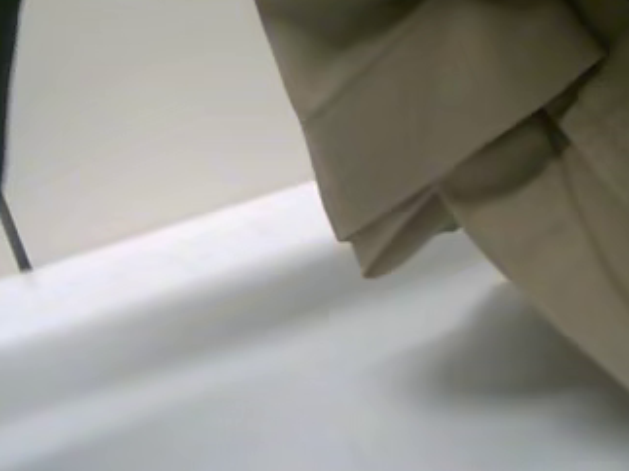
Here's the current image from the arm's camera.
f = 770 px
The scene depth at the spot at column 224, row 63 is 54.1 cm.
The spot at column 222, row 2 sits 52.6 cm from the camera.
In this image, the depth of the spot at column 143, row 172 is roughly 55.2 cm.
The scene depth at the spot at column 125, row 65 is 52.2 cm.
The distance separating the spot at column 148, row 209 and the spot at column 36, row 45 is roughly 13.8 cm.
The 3D distance between the spot at column 84, row 53 and the spot at column 224, row 63 comes to 9.6 cm.
The picture puts the spot at column 84, row 53 at a depth of 51.1 cm.
